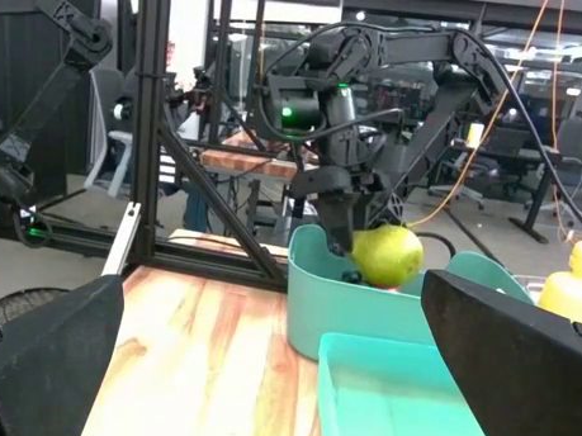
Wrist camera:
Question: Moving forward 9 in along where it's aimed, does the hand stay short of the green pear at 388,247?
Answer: Yes.

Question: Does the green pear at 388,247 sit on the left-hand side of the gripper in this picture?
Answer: No.

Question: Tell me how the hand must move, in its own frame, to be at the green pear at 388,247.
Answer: 6.4 in to the right, then 5.6 in down, then 13.9 in forward.

